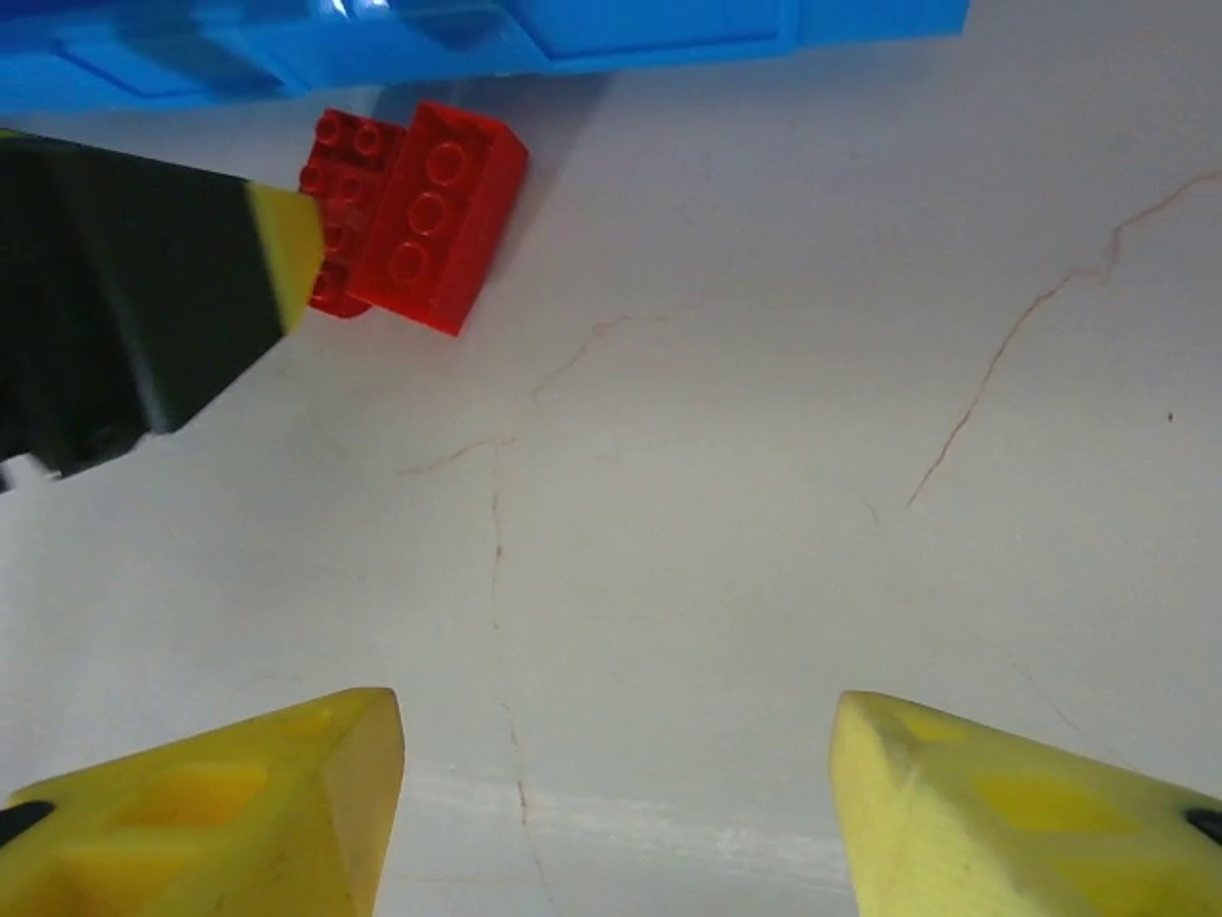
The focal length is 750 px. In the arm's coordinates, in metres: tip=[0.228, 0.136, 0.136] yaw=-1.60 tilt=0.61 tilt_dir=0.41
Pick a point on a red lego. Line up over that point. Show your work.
Red lego: pixel (417, 258)
Spot straight below the gripper: (740, 609)
Offset right in the image: about -0.095 m
Offset up in the image: about 0.104 m
Image right, in the arm's axes = (cos(yaw), sin(yaw)) = (cos(-1.60), sin(-1.60)) = (-0.029, -1.000)
Image up, in the arm's axes = (-sin(yaw), cos(yaw)) = (1.000, -0.029)
Move = offset right * image right + offset up * image up = -0.095 * (-0.029, -1.000) + 0.104 * (1.000, -0.029) = (0.107, 0.092) m
Target = tip + move = (0.228, 0.136) + (0.107, 0.092) = (0.335, 0.228) m
Distance to move = sqrt(0.107^2 + 0.092^2) = 0.141 m
Lined up to begin with (within 0.02 m)? 0.141 >= 0.02, so no
